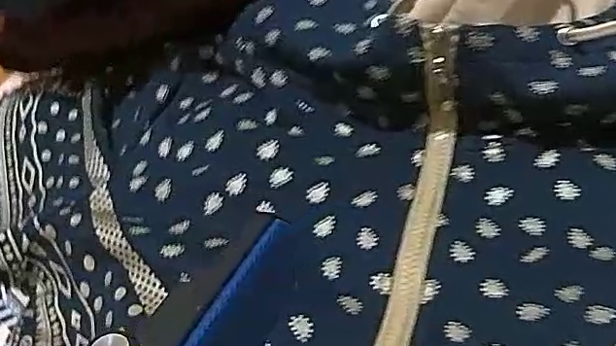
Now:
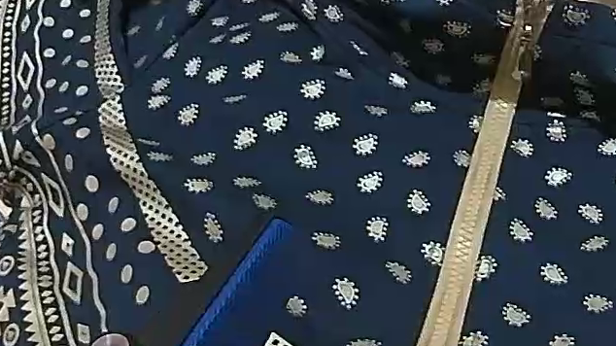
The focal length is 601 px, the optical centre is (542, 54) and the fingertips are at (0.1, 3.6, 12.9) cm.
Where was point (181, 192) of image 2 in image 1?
[160, 259]
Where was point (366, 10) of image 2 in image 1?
[306, 69]
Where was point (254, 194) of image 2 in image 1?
[222, 252]
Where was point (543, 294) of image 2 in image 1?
[482, 308]
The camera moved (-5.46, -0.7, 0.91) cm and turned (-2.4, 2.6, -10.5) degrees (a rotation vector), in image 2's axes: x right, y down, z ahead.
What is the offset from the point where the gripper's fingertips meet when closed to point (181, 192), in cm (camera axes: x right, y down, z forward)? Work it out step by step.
Same point in image 1: (160, 259)
Lens distortion: too large to triangulate
Depth by eye: about 22.7 cm
Right of the camera: about -16.0 cm
Down from the camera: about 6.1 cm
Offset = (right, down, depth) - fingertips = (-16.0, 6.1, 22.7) - (0.1, 3.6, 12.9) = (-16.1, 2.5, 9.8) cm
Between the fingers? no
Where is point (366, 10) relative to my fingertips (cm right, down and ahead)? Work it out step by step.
Same point in image 1: (306, 69)
Lens distortion: too large to triangulate
Depth by eye: about 30.3 cm
Right of the camera: about -9.2 cm
Down from the camera: about -2.3 cm
Offset = (right, down, depth) - fingertips = (-9.2, -2.3, 30.3) - (0.1, 3.6, 12.9) = (-9.3, -5.9, 17.4) cm
Between the fingers? no
